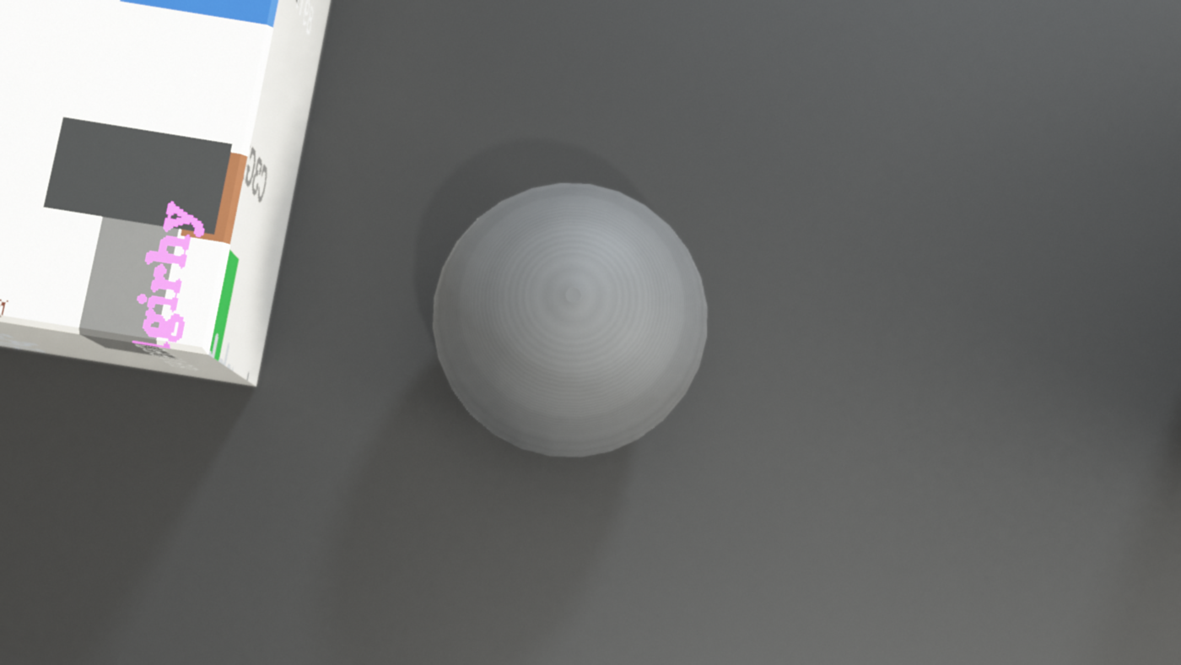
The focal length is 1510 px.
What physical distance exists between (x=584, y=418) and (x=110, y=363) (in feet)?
0.26

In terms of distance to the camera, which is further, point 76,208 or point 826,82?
point 826,82

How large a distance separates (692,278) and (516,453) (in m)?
0.04

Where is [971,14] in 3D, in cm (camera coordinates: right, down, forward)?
(6.3, -5.3, 25.1)

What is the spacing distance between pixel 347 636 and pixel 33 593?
0.05m

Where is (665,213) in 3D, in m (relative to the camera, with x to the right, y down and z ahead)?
(0.012, -0.019, 0.244)

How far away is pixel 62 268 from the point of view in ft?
0.67

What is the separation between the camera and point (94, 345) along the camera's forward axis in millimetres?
213

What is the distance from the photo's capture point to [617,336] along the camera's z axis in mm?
202

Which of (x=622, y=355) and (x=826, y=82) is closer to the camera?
(x=622, y=355)

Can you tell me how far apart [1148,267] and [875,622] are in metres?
0.07

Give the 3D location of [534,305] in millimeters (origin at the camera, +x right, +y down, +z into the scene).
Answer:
(-7, -4, 201)

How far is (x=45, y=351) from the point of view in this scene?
234mm

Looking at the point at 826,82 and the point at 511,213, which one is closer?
the point at 511,213

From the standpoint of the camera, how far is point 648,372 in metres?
0.20

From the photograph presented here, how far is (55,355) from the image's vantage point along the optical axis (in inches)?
9.33

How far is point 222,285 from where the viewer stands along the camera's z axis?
20.4 centimetres

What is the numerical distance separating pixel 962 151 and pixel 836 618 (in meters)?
0.08

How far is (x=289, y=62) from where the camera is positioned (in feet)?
0.73

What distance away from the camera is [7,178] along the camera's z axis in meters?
0.20

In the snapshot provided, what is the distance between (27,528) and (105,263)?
0.177 feet
